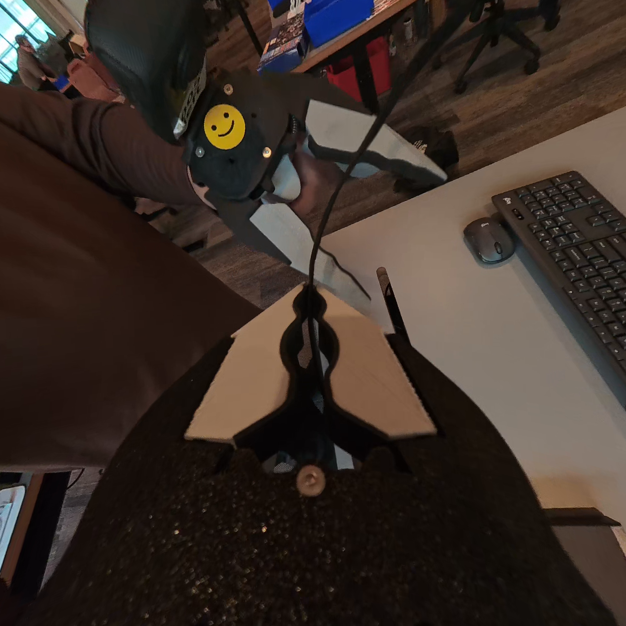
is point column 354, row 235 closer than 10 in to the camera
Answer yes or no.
No
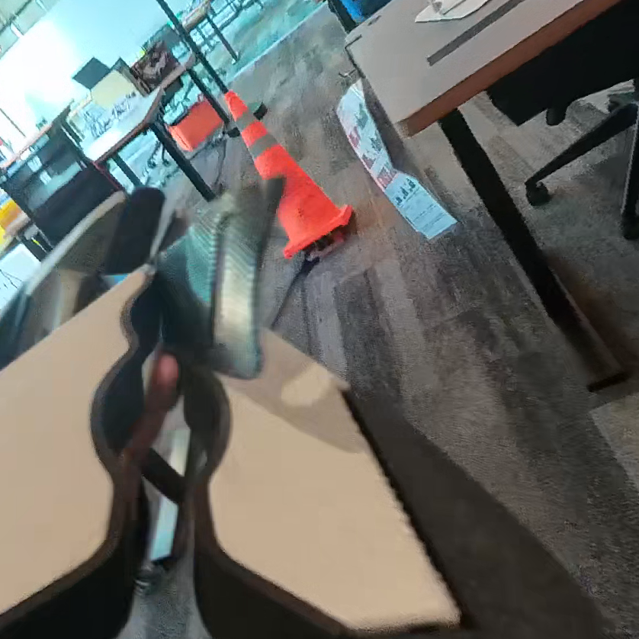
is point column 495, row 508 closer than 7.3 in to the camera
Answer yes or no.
Yes
